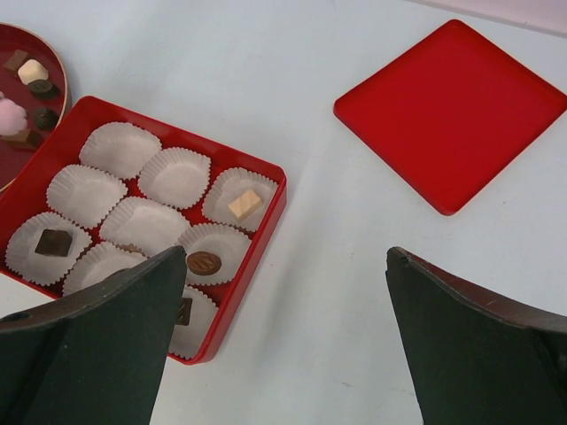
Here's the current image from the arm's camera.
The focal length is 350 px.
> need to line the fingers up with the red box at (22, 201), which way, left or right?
Left.
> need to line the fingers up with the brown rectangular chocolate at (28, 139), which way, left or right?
Left.
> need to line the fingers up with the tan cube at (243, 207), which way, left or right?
Left.
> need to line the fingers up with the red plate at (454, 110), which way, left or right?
Right.
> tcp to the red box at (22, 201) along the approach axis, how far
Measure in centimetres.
15.2 cm.
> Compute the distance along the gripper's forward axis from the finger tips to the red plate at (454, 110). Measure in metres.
0.303 m.
